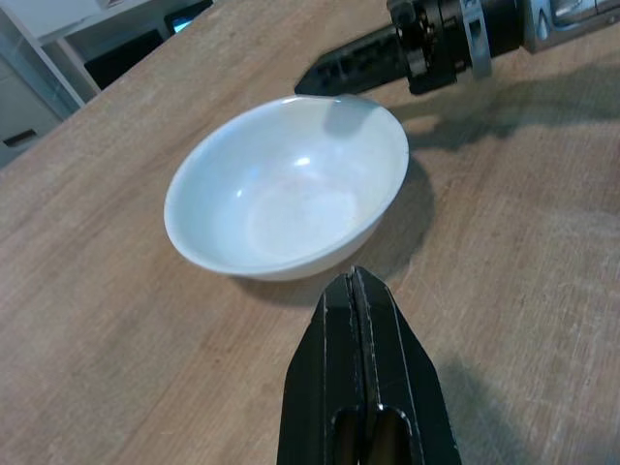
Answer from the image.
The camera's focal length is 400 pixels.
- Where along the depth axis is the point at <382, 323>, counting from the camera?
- Looks like 3.1 inches.
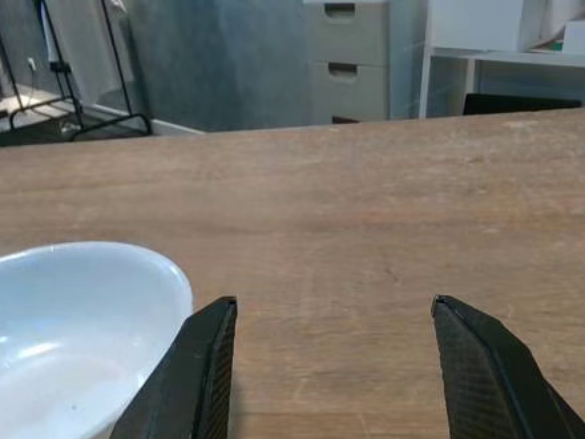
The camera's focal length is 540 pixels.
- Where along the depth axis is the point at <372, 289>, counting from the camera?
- Looks like 11.4 inches.
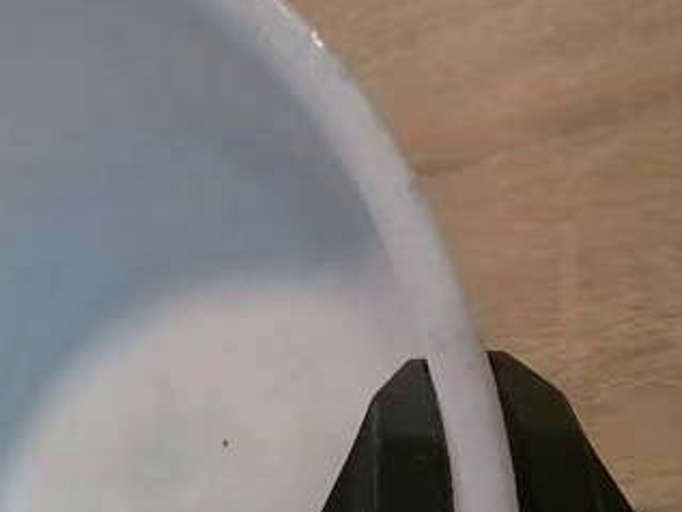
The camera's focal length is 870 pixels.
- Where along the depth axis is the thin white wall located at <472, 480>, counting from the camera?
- Looks like 2.7 inches.
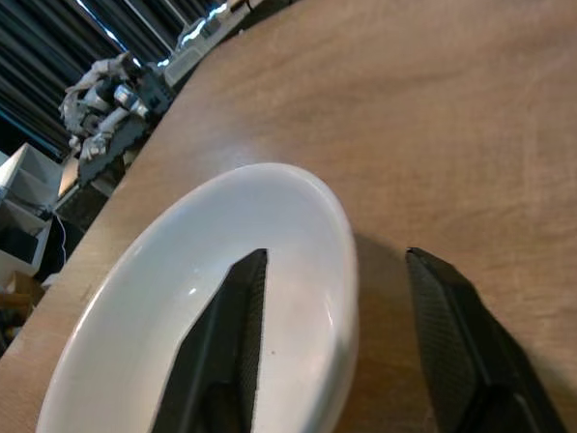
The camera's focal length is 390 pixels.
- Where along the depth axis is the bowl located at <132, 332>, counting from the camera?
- Looks like 7.6 inches.
